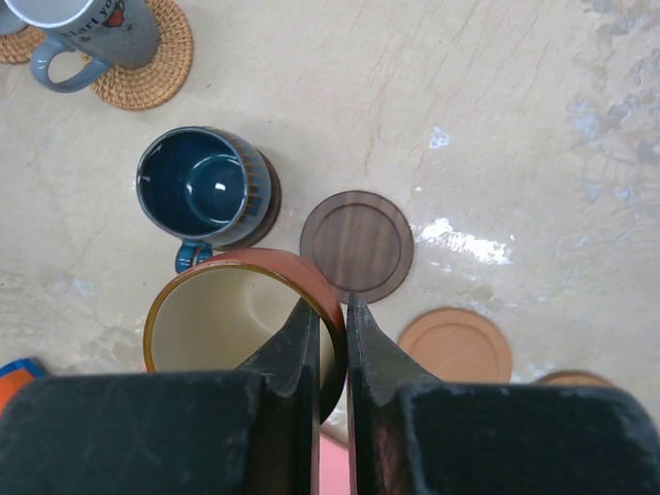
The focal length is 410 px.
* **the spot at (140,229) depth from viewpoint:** 0.346 m
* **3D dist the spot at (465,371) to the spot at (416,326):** 0.052 m
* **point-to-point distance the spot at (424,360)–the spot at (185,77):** 0.302 m
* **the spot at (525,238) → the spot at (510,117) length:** 0.095 m
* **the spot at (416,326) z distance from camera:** 0.318 m
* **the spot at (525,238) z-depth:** 0.313 m
